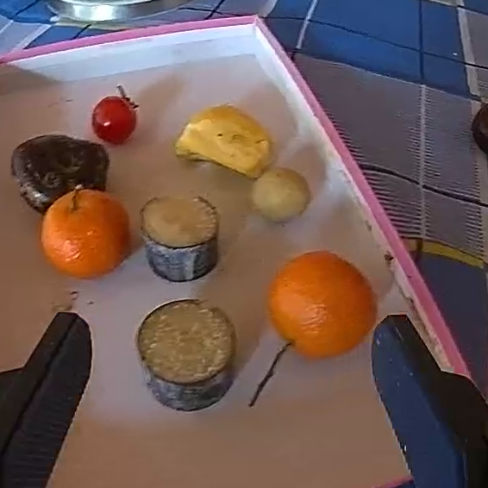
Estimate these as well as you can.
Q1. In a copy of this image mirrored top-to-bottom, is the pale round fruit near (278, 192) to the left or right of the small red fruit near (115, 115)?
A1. Right.

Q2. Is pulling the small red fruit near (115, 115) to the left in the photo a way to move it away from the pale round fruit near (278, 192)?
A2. Yes.

